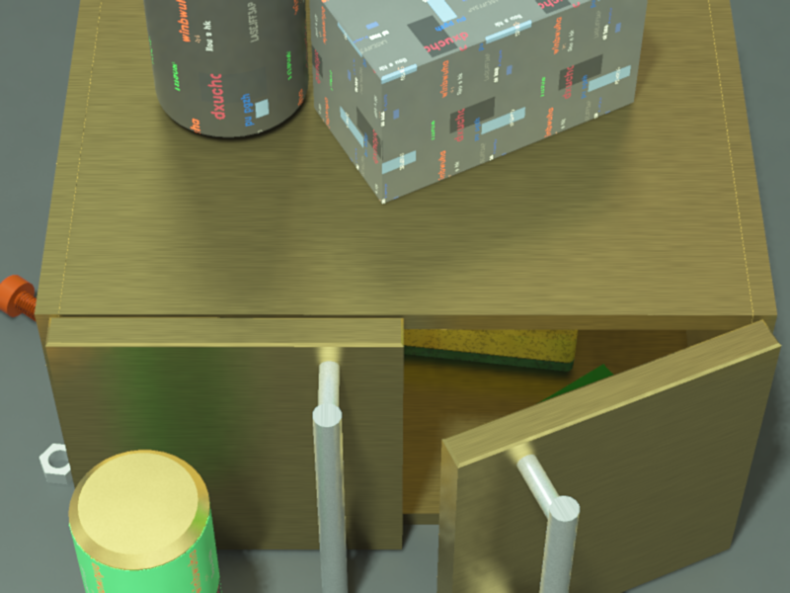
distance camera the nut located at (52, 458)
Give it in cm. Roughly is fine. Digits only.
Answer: 91
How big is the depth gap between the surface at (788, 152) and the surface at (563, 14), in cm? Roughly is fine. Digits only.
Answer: 26
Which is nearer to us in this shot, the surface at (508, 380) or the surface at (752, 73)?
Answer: surface at (508, 380)
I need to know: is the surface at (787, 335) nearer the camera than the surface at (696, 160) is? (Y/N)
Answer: N.
